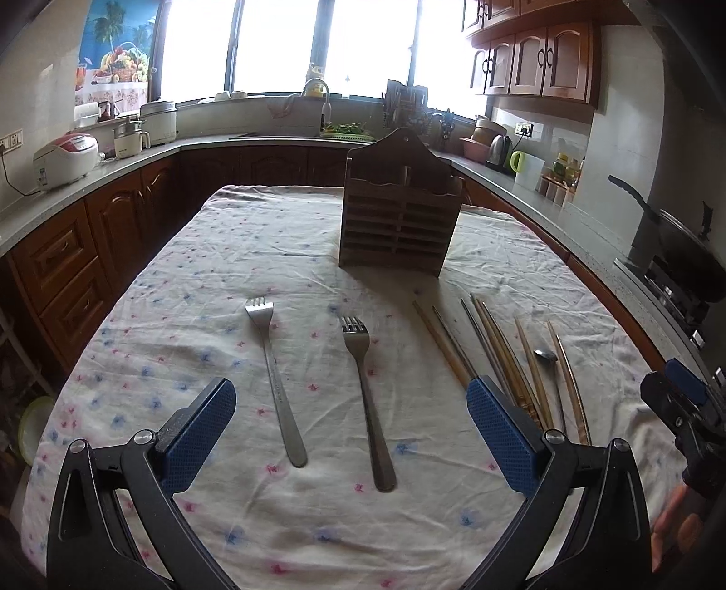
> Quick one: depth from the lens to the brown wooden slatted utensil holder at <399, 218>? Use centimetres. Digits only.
33.2
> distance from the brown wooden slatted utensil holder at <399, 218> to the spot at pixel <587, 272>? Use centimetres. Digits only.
49.9
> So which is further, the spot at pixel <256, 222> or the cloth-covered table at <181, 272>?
spot at pixel <256, 222>
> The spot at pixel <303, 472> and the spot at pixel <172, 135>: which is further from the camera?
spot at pixel <172, 135>
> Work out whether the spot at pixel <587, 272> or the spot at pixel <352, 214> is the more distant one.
spot at pixel <587, 272>
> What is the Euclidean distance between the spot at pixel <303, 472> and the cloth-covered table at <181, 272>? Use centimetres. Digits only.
29.0
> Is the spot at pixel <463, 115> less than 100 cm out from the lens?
no
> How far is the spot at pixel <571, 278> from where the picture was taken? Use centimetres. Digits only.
43.8
